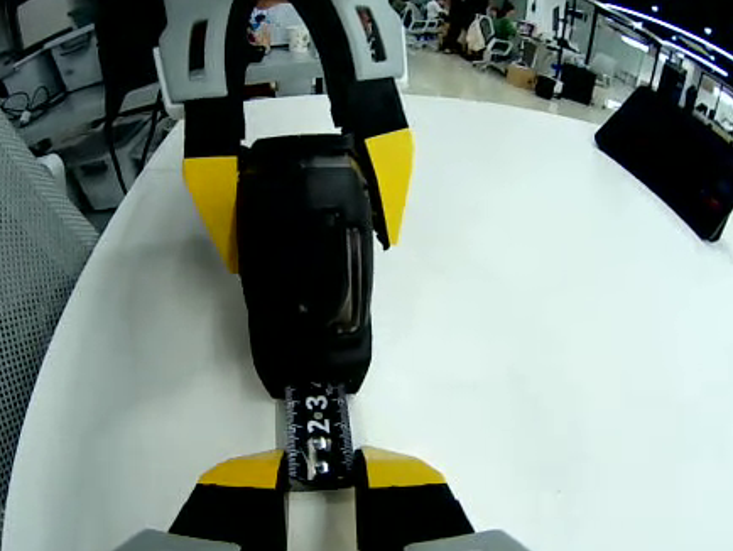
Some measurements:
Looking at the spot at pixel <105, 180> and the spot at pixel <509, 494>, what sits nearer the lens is the spot at pixel <509, 494>.
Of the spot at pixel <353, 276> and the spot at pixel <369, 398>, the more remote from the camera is the spot at pixel <369, 398>.
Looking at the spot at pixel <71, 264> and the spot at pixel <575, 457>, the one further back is the spot at pixel <71, 264>.
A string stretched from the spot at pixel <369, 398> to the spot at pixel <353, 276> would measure 0.061 m.
